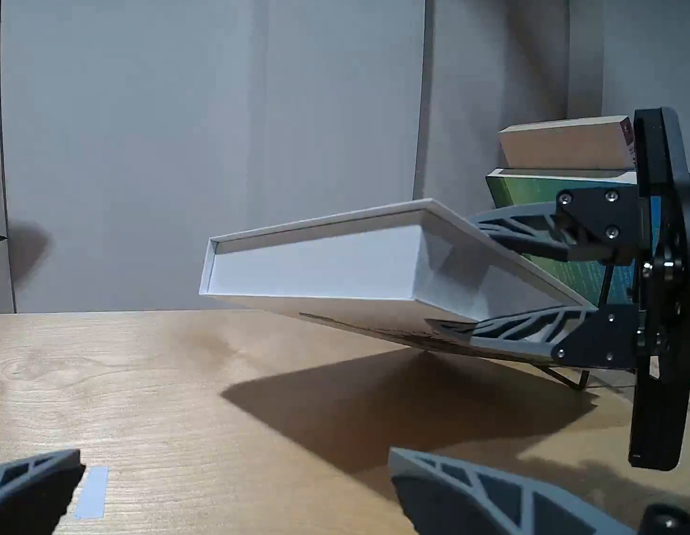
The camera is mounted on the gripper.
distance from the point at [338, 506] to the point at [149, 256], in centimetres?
138.9
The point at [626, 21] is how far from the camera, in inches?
71.0
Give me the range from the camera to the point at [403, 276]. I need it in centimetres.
20.3
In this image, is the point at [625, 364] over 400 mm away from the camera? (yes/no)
no
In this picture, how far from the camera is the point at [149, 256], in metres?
1.447
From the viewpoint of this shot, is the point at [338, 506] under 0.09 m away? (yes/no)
no
